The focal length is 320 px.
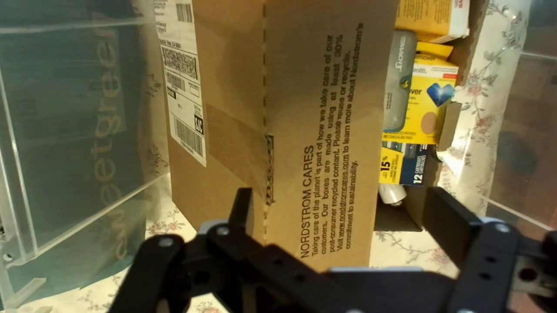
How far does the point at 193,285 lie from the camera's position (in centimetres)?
11.3

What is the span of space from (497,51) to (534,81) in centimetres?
7.2

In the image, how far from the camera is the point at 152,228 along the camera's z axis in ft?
1.60

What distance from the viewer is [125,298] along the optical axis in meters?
0.08

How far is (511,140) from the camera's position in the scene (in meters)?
0.47

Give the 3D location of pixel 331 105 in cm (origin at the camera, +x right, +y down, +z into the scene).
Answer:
(3.5, -3.6, 21.8)

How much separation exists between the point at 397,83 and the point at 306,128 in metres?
0.16

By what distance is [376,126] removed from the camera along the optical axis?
242mm

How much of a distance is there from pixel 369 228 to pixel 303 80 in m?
0.14

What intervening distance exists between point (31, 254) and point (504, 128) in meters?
0.57

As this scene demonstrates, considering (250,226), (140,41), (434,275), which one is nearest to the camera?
(434,275)

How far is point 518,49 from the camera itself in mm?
437

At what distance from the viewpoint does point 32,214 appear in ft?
0.76

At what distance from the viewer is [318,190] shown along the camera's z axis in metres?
0.24

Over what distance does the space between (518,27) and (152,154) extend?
0.53 meters

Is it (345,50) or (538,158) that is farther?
(538,158)

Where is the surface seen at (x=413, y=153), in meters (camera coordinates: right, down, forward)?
(0.165, -0.007, 0.396)

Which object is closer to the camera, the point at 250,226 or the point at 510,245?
the point at 510,245

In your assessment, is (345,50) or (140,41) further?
(140,41)

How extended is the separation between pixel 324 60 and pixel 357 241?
155mm

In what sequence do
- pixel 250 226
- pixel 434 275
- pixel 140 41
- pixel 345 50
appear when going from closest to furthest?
1. pixel 434 275
2. pixel 250 226
3. pixel 345 50
4. pixel 140 41

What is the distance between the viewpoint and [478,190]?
19.70 inches

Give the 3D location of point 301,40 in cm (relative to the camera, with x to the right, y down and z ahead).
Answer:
(1.3, -7.1, 19.2)
